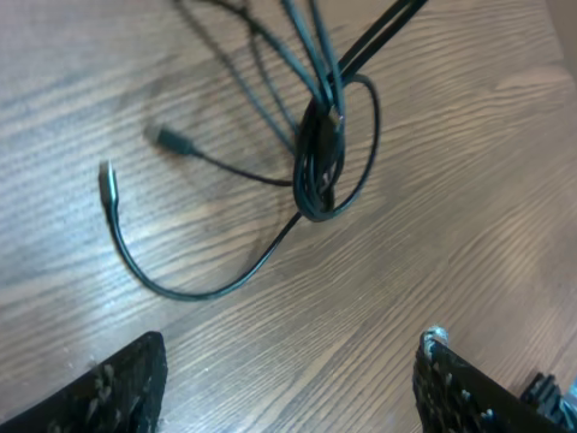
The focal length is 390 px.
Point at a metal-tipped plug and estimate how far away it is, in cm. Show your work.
Position in the image: (108, 185)
Endpoints: (105, 162), (110, 207)
Size in the image = sqrt((110 - 105)**2 + (207 - 162)**2) = 45 px
True size ~ 3.3 cm
Distance from the camera = focal length * true size / size in the image = 390 * 3.3 / 45 = 28.6 cm
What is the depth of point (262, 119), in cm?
35.1
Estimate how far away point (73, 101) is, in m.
0.27
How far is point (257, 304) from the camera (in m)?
0.32
